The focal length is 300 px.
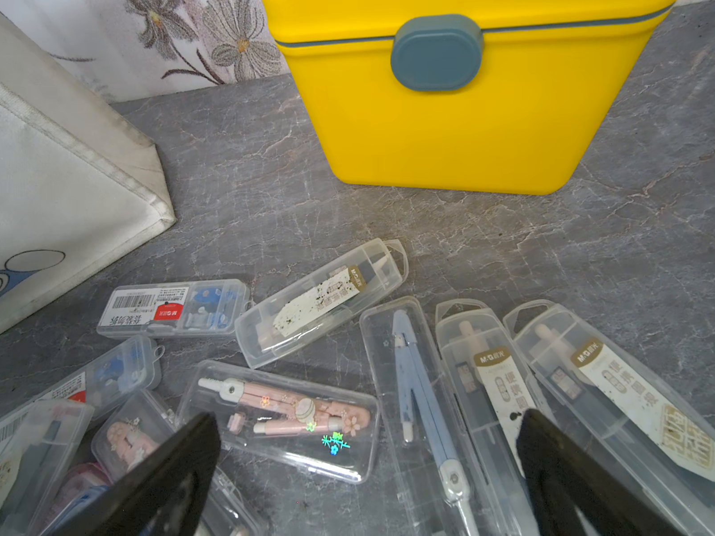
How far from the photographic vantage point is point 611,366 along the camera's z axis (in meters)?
0.170

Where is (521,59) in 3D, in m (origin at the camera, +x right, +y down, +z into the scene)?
(0.086, -0.103, 0.155)

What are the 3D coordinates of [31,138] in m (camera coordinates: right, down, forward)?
(-0.233, -0.086, 0.217)

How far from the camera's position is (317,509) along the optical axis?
0.601 feet

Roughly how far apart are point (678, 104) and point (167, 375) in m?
0.481

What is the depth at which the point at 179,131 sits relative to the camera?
0.399 metres

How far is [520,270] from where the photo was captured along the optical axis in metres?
0.220

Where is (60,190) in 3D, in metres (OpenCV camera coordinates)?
(-0.237, -0.058, 0.243)

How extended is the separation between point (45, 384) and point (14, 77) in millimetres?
227

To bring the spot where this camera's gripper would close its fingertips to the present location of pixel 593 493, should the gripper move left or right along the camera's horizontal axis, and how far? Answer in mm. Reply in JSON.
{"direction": "right", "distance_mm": 48}

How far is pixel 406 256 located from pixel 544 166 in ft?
0.378

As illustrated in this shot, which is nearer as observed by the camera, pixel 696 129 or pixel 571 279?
pixel 571 279

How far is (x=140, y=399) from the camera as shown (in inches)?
9.09

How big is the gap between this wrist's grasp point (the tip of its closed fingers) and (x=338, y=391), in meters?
0.118

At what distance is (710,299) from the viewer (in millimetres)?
186

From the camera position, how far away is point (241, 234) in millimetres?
294

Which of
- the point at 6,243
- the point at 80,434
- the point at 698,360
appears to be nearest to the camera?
the point at 698,360

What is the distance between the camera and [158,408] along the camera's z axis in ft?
0.750

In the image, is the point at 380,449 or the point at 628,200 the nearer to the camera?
the point at 380,449

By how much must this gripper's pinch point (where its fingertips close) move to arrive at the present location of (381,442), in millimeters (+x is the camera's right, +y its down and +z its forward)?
(13, 54, 95)

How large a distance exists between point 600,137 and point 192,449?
34.6 cm

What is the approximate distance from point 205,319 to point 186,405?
0.059 metres

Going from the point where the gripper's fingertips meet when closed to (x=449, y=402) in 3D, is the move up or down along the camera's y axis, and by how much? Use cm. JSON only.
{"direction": "down", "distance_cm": 3.1}

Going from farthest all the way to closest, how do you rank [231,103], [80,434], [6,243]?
[231,103] → [6,243] → [80,434]

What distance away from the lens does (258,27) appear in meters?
0.380

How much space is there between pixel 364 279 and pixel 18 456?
25.2cm

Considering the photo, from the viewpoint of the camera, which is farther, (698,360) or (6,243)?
(6,243)
